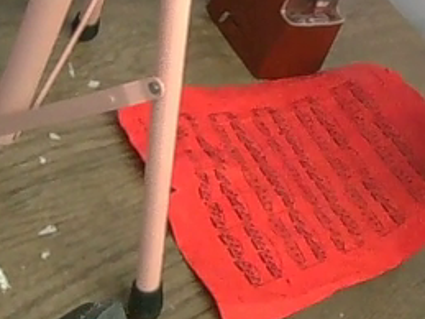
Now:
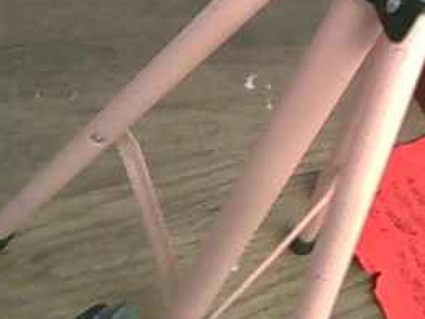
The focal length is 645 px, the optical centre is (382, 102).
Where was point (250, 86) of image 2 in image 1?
hidden
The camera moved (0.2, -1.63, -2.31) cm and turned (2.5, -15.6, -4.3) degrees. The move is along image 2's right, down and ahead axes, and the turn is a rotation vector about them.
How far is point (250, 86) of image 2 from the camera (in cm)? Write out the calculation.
Same point in image 1: hidden, so can't triangulate
Estimated depth ≈ 55.8 cm
